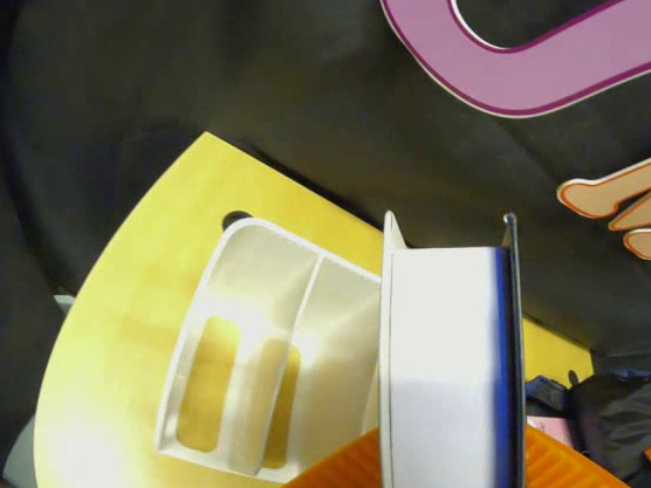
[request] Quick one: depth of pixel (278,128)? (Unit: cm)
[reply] 47.2 centimetres
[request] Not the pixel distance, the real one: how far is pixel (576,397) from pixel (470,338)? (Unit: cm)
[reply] 62.3 centimetres
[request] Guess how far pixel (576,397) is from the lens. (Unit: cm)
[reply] 49.8 centimetres
